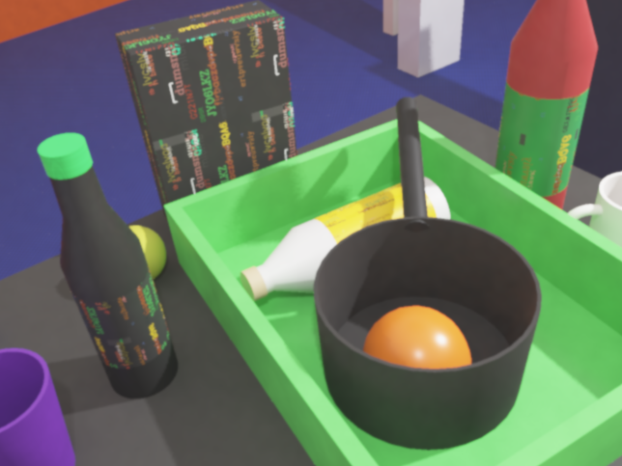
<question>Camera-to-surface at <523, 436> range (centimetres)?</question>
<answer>48.5 centimetres.</answer>
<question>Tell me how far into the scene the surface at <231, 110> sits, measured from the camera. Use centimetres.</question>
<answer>64.5 centimetres.</answer>
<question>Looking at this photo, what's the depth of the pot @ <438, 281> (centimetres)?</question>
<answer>58.8 centimetres.</answer>
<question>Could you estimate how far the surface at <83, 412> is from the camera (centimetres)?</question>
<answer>53.6 centimetres.</answer>
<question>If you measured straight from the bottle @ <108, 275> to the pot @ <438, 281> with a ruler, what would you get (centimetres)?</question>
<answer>29.2 centimetres.</answer>
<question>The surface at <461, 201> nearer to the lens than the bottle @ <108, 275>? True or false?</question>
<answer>False.</answer>
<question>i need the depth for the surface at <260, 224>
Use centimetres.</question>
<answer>69.3 centimetres.</answer>
